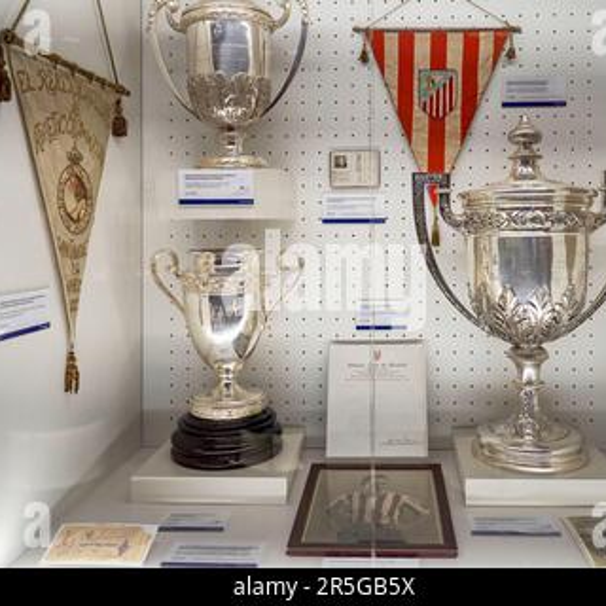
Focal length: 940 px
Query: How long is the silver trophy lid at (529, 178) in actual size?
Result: 0.27 meters.
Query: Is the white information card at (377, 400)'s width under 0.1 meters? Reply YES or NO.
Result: NO.
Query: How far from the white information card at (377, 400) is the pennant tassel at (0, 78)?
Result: 1.03 meters.
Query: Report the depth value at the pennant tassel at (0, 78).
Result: 1.60 meters.
